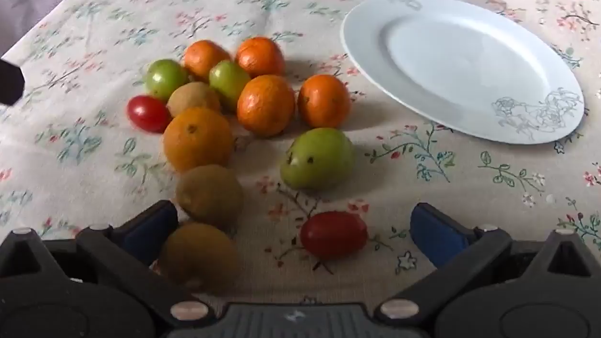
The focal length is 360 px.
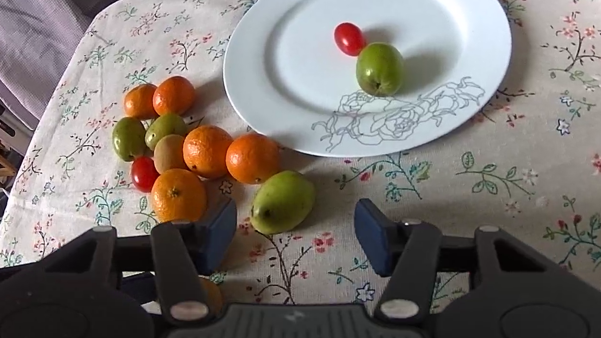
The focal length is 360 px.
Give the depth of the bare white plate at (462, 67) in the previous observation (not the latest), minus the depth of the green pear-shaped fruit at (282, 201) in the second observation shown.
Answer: 79 mm.
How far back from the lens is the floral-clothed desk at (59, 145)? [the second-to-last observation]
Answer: About 183 mm.
